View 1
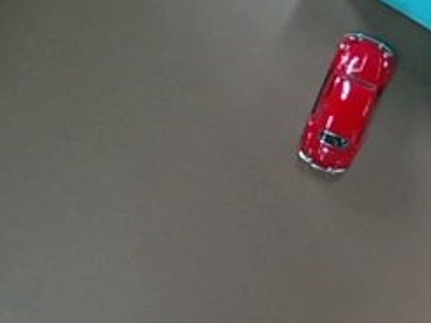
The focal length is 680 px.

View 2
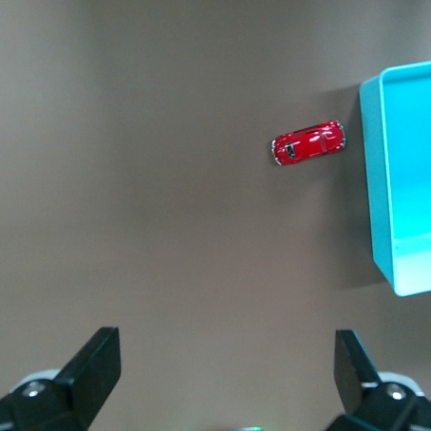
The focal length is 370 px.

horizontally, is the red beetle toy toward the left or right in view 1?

Right

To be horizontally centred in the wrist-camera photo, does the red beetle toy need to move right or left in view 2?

Left

